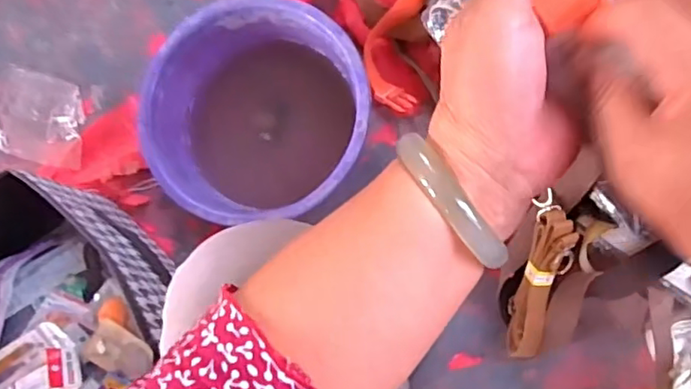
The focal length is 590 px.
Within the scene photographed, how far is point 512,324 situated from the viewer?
714mm

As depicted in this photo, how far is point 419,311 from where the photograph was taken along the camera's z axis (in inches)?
9.98

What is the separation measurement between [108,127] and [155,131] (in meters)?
0.164

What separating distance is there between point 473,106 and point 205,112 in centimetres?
63.1

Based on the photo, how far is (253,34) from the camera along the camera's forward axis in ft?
2.697

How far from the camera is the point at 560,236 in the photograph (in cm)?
61.6

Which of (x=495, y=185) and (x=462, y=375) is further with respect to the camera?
(x=462, y=375)

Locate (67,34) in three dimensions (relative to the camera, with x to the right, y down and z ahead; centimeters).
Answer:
(-40.5, -23.5, 97.4)

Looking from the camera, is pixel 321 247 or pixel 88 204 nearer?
pixel 321 247

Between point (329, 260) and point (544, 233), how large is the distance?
43.7 cm

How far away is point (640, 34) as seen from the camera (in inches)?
8.64

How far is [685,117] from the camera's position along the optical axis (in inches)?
8.17

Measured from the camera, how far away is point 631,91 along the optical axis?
0.746 ft

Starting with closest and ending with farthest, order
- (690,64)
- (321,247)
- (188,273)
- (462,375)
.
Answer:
(690,64) < (321,247) < (188,273) < (462,375)

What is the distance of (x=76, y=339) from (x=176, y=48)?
1.318 feet

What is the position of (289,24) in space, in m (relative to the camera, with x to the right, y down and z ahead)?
(-0.068, -0.221, 0.812)

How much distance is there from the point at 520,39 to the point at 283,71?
2.076 ft

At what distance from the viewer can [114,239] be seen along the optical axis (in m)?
0.764

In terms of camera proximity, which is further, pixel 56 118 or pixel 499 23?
pixel 56 118

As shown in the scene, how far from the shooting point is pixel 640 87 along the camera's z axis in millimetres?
222

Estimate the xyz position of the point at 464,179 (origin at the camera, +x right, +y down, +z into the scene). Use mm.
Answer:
(51, -6, 246)

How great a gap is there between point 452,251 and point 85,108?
81.9 centimetres

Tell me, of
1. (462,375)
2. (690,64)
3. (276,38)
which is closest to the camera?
(690,64)
